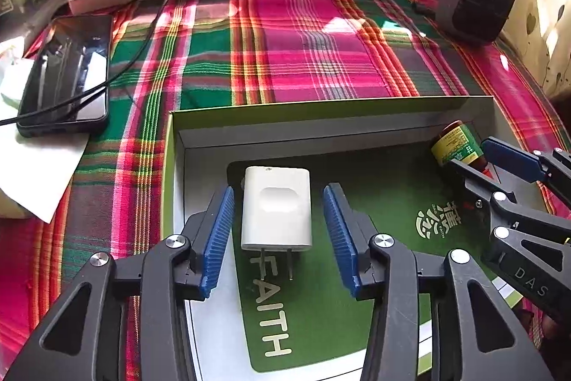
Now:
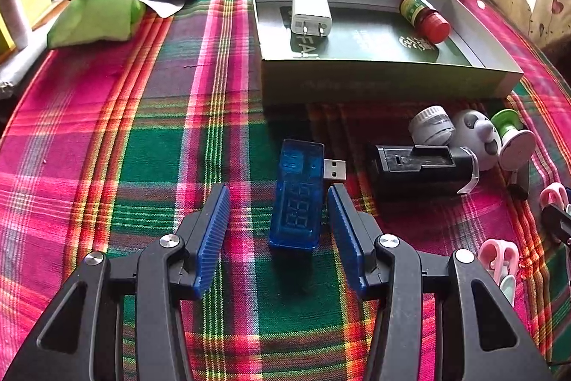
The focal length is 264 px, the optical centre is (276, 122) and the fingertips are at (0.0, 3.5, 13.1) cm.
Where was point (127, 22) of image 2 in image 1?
[14, 205]
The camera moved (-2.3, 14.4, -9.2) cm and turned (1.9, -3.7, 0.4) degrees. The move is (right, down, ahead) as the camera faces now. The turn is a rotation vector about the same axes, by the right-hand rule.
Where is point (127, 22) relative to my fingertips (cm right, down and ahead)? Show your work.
In image 1: (14, 205)
Lens distortion: too large to triangulate
Estimated depth ≈ 19.5 cm
Right of the camera ≈ -13.2 cm
Down from the camera ≈ -8.9 cm
From the fingertips = (right, down, depth) - fingertips = (-13.2, -8.9, 19.5) - (0.0, 3.5, 13.1) = (-13.2, -12.4, 6.4) cm
Between the fingers? no
